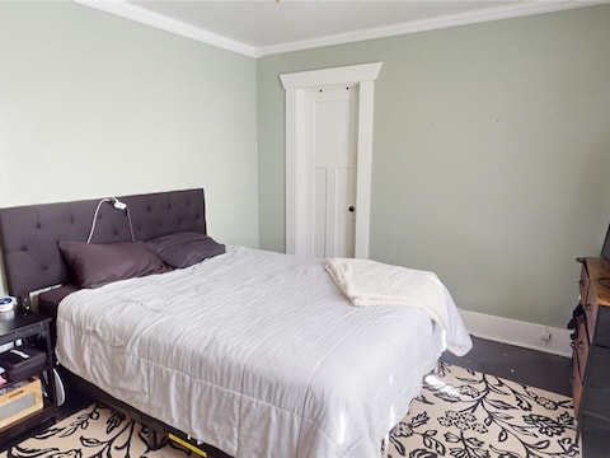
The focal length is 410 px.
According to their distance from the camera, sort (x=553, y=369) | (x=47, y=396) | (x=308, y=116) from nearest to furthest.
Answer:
(x=47, y=396)
(x=553, y=369)
(x=308, y=116)

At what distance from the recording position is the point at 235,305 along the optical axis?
7.14 ft

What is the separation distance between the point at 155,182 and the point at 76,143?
2.25ft

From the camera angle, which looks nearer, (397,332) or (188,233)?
(397,332)

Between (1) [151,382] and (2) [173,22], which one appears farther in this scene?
(2) [173,22]

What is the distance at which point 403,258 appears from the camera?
3644 mm

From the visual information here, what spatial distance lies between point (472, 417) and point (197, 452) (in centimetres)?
148

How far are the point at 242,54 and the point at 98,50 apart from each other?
1.49 m

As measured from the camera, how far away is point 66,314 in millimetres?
2223

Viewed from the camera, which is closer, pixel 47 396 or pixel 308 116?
pixel 47 396

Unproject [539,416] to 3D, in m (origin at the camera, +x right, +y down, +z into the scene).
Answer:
(1.30, 1.04, 2.33)

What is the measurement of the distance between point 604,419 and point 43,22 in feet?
12.2

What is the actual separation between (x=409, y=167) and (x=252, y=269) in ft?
5.24

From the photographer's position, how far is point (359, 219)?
3.78 meters

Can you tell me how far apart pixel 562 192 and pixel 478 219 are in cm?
58

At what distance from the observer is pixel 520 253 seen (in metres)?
3.17

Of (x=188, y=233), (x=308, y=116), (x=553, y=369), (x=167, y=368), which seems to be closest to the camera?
(x=167, y=368)

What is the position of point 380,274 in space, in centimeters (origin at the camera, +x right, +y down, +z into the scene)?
(47, 28, 259)

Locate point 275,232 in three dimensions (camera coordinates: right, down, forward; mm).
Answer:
(-315, 33, 4302)

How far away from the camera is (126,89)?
9.69 ft

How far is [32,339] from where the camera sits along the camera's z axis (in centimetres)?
235

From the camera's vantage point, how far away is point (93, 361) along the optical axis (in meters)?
2.11

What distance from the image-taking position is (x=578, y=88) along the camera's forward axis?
284 centimetres
